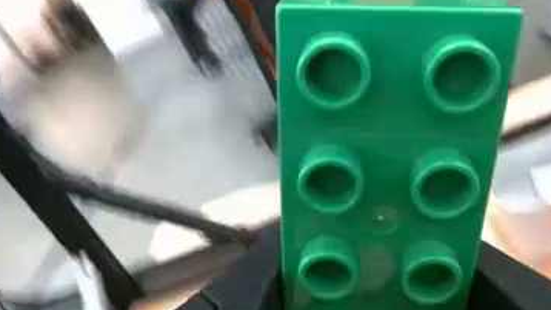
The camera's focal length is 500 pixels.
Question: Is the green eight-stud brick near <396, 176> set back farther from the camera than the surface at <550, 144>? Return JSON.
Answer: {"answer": false}

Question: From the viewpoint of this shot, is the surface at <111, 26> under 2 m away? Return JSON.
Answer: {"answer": false}

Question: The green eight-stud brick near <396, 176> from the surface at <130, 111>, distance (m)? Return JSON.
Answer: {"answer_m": 4.83}

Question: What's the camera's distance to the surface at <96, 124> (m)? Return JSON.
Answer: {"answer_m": 4.77}

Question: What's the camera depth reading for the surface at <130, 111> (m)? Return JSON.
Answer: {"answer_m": 4.69}

